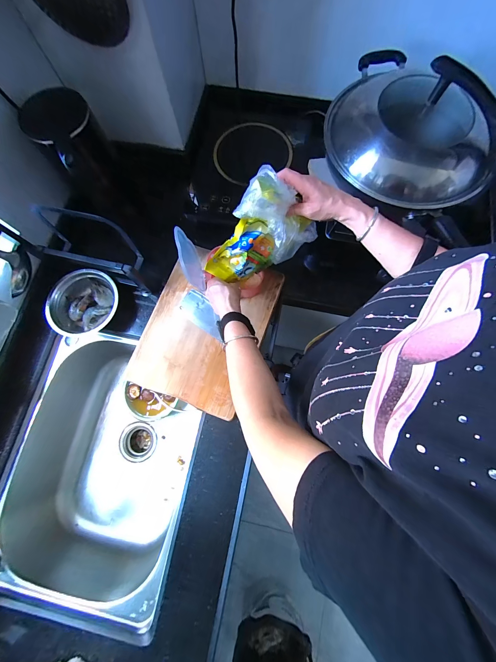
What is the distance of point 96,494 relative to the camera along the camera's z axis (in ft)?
2.374

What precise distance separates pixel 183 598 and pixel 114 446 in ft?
1.448

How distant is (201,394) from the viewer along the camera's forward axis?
0.564m

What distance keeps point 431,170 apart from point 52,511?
117.0cm

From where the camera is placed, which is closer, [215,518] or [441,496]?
[441,496]

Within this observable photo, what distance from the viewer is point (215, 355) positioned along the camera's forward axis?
58.4 cm

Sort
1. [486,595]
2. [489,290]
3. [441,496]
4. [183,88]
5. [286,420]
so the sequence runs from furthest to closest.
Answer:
1. [183,88]
2. [286,420]
3. [489,290]
4. [441,496]
5. [486,595]

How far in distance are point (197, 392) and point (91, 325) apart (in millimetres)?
304

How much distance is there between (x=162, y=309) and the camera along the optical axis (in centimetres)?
61.5

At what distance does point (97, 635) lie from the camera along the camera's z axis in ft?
1.594

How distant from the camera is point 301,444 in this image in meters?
0.231

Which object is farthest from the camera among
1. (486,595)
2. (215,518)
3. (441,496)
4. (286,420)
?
(215,518)

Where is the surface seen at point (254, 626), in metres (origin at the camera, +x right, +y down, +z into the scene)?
(0.026, 1.220, 1.042)

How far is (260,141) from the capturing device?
2.385 feet

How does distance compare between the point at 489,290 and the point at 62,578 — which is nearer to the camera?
the point at 489,290

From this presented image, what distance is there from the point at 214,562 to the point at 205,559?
20mm

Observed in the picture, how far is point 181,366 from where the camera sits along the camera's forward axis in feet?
1.906

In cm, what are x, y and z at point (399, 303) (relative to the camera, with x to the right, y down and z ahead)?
(14.4, -2.6, 24.0)

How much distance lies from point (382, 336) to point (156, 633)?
69.5cm

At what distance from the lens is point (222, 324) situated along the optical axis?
0.414 metres

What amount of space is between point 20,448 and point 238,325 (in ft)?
2.074

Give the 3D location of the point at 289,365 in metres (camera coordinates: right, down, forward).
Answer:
(0.221, 0.185, 1.356)

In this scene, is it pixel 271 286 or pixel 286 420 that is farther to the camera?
pixel 271 286
